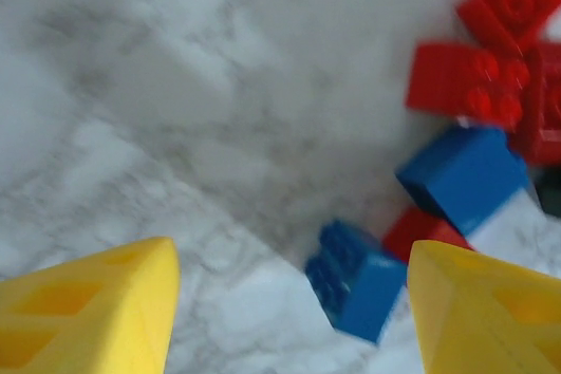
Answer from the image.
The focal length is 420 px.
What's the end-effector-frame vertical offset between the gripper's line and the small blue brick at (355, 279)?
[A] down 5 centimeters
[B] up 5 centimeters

A

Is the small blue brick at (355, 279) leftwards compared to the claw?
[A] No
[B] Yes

A

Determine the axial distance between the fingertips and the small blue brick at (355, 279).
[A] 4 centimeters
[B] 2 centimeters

A

